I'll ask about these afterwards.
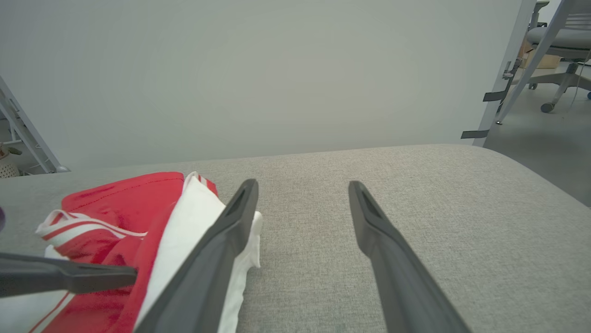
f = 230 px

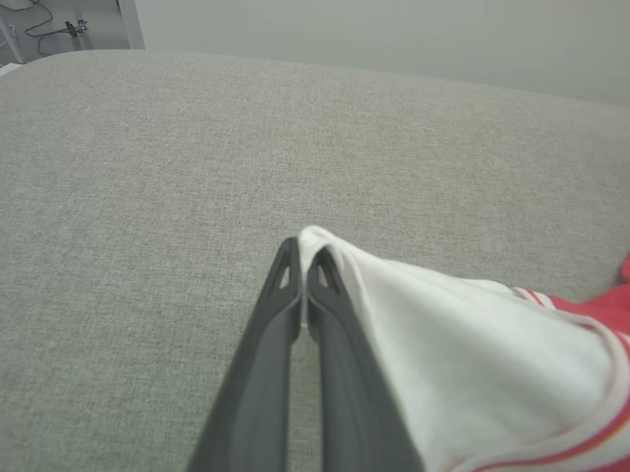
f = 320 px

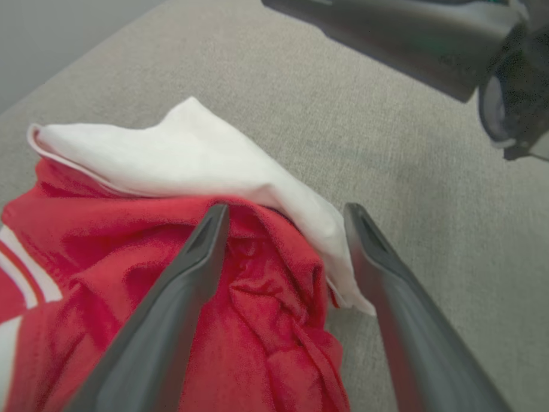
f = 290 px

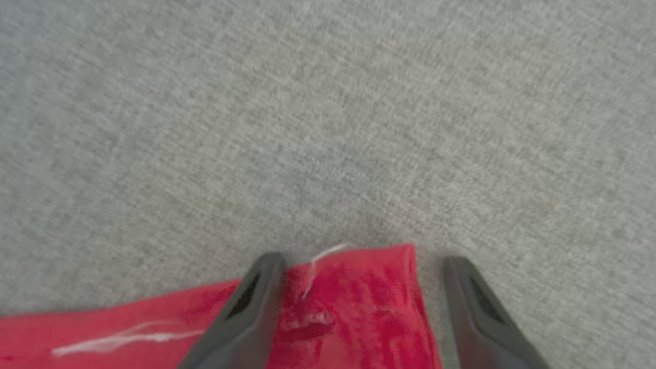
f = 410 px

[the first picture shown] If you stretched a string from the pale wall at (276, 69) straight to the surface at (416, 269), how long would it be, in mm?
490mm
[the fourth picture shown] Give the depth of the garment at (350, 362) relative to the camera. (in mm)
91mm
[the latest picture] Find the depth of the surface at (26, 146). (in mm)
98mm
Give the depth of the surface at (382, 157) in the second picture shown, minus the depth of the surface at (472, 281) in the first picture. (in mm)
59mm
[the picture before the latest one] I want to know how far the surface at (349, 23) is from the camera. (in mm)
98mm
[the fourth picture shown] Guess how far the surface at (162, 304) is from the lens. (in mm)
93mm
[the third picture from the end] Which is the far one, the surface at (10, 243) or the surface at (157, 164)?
the surface at (157, 164)
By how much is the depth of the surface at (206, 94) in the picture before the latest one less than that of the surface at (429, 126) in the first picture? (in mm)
288mm
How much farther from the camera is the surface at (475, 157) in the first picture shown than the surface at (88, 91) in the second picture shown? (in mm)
85mm
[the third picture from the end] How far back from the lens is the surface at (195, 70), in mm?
289mm
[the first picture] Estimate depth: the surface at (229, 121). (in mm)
557mm
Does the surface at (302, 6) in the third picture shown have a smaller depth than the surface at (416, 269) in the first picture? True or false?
false
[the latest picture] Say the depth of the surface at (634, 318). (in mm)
89mm
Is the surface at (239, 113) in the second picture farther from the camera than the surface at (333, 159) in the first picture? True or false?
false
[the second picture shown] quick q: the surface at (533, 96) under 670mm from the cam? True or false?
true
